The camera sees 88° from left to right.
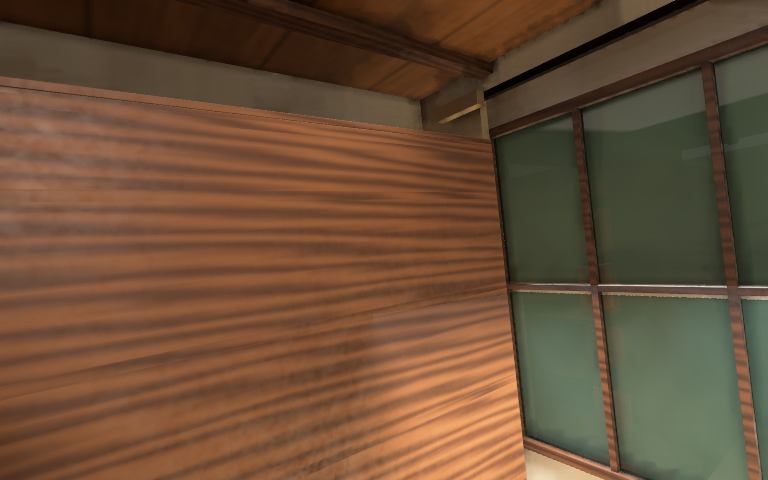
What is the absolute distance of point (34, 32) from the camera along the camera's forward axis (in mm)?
1588

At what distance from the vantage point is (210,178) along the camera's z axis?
0.987 meters

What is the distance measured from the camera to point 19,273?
767 mm

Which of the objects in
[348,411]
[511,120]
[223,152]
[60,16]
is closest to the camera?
[223,152]

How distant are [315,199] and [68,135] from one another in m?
0.571

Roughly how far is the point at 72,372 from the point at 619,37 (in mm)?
2109

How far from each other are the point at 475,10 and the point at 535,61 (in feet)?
1.640

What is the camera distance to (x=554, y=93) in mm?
2012

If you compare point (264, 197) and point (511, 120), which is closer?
point (264, 197)

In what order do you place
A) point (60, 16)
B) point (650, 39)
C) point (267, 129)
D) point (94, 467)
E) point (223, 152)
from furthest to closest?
1. point (650, 39)
2. point (60, 16)
3. point (267, 129)
4. point (223, 152)
5. point (94, 467)

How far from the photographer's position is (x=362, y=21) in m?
1.775

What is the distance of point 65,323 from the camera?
0.802 meters

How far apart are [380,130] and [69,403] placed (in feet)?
3.477

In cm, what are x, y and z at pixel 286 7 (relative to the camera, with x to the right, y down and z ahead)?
(-38.1, -90.8, 155.5)

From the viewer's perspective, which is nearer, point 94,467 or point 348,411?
point 94,467

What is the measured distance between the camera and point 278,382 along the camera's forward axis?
104.8cm

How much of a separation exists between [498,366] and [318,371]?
31.15 inches

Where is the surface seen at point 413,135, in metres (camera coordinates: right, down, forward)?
(0.104, -0.367, 1.398)

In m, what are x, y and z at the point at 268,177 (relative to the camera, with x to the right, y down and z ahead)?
(-0.312, -0.169, 1.075)

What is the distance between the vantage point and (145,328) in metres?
0.882

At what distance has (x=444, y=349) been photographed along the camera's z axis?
4.616ft

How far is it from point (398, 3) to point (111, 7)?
111.5cm

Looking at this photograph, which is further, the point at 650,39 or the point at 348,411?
the point at 650,39
